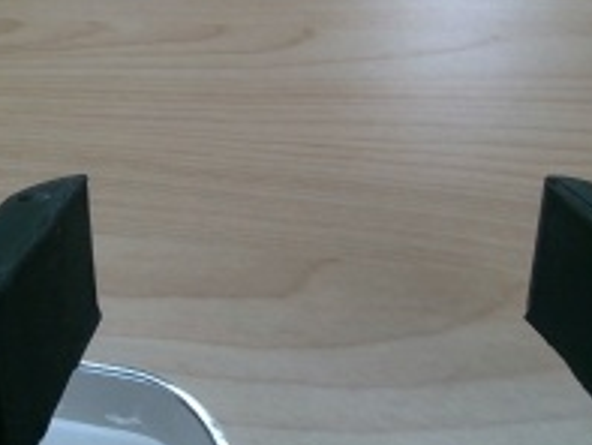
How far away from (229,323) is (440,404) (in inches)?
2.18

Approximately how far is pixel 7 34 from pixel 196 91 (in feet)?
0.289

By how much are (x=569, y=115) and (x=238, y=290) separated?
0.117 metres

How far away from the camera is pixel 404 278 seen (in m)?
0.178

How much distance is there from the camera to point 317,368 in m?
0.165

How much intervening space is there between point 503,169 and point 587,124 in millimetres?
33

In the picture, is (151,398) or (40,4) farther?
(40,4)

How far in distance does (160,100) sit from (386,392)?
123 mm

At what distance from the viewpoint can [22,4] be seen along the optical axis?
258 mm

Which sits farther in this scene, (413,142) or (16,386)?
(413,142)

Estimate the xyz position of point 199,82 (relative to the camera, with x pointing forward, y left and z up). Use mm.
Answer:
(225, 34, 49)

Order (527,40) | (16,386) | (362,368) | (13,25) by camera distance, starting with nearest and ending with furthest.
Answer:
(16,386), (362,368), (527,40), (13,25)

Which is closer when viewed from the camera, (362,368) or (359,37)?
(362,368)

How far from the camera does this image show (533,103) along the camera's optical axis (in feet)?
0.691

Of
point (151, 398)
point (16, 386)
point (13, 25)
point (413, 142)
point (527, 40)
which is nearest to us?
point (16, 386)

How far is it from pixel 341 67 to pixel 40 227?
16.3cm

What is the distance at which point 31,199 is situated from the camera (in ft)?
0.285

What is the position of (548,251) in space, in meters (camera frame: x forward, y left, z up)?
(0.098, -0.037, -0.004)

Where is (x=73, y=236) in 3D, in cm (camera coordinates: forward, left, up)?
(8.8, 3.1, -0.2)

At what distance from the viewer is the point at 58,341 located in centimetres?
8.4

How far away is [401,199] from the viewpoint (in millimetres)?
192

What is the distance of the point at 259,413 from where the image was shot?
0.159 m

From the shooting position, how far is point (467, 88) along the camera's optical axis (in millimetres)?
216
